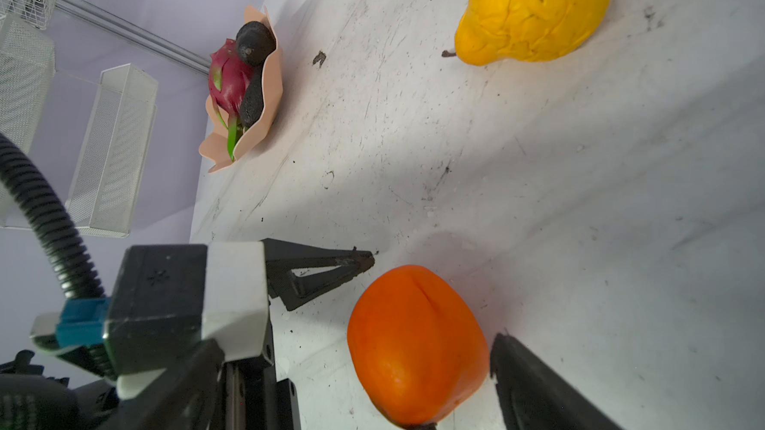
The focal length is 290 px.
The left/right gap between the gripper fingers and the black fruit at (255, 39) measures 134mm to the left.
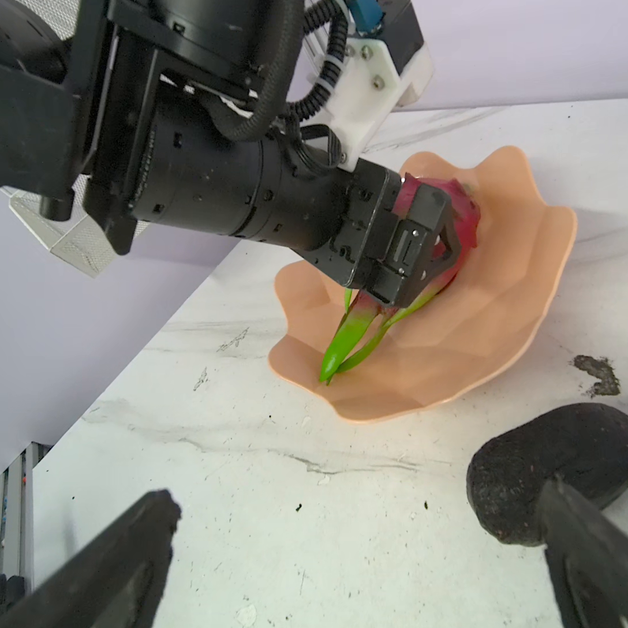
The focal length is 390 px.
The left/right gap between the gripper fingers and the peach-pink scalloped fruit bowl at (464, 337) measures 86mm to the right.
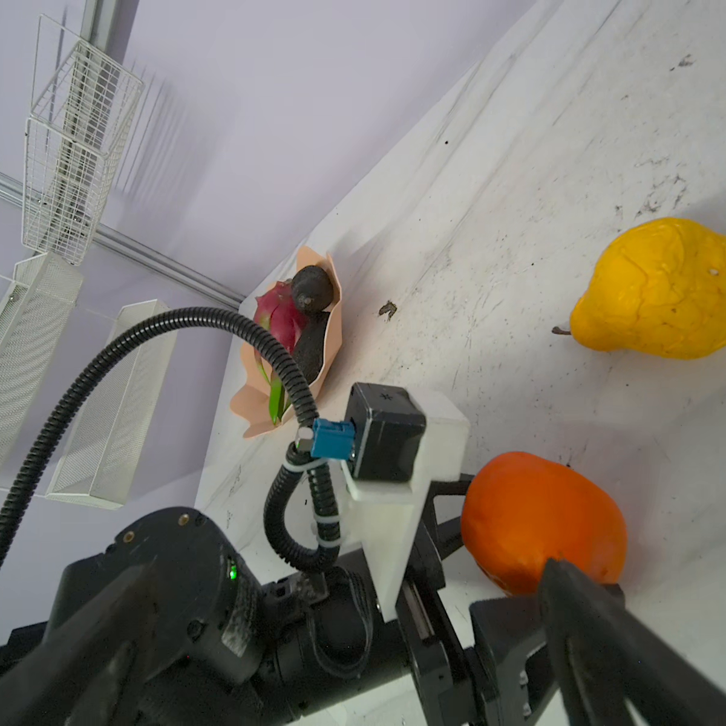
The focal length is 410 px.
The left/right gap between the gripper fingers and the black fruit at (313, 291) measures 40mm to the left.
